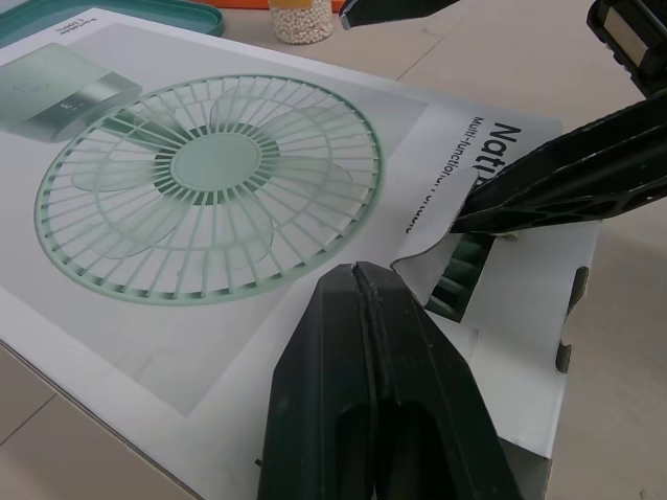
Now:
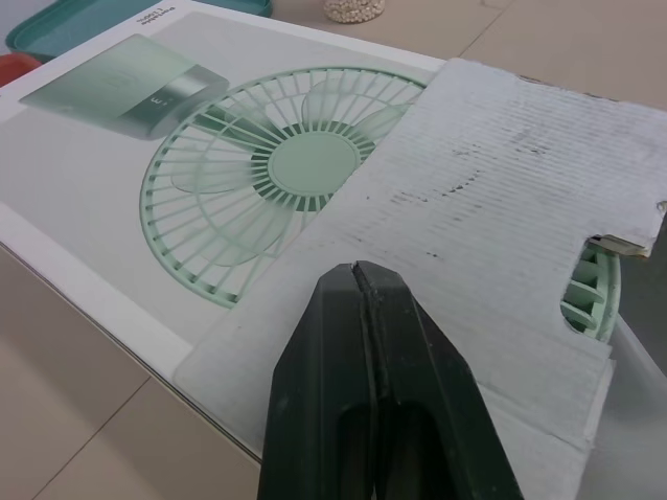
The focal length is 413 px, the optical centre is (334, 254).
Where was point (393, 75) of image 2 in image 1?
[302, 83]
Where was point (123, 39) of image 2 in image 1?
[39, 47]
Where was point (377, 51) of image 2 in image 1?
[290, 60]
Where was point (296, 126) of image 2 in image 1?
[203, 127]
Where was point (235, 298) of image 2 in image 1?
[122, 288]
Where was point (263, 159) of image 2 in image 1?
[167, 158]
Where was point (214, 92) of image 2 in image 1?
[126, 98]
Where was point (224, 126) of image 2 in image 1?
[132, 128]
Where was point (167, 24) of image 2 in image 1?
[87, 35]
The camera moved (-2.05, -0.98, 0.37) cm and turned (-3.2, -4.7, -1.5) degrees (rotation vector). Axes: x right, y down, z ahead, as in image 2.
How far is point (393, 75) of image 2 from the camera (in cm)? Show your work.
In image 1: (302, 83)
Lens distortion: small
Without the rotation = (302, 83) rotated by (3.2, 4.7, 1.5) degrees = (340, 55)
Parallax in x = 340 − 393 = -53 px
Pixels from centre = 340 − 334 = 6 px
Depth = (focal length × move right − pixels from centre × move ahead) ÷ parallax = (413 × (-2.05) − 6 × 0.37) ÷ (-53) = (-846.65 − 2.22) ÷ (-53) = -848.87 ÷ (-53) = 16.0 cm
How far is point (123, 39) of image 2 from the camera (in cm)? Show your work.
In image 1: (39, 47)
Lens distortion: small
Without the rotation = (39, 47) rotated by (3.2, 4.7, 1.5) degrees = (85, 22)
Parallax in x = 85 − 123 = -38 px
Pixels from centre = 85 − 334 = -249 px
Depth = (focal length × move right − pixels from centre × move ahead) ÷ parallax = (413 × (-2.05) − (-249) × 0.37) ÷ (-38) = (-846.65 − (-92.13)) ÷ (-38) = -754.52 ÷ (-38) = 19.9 cm
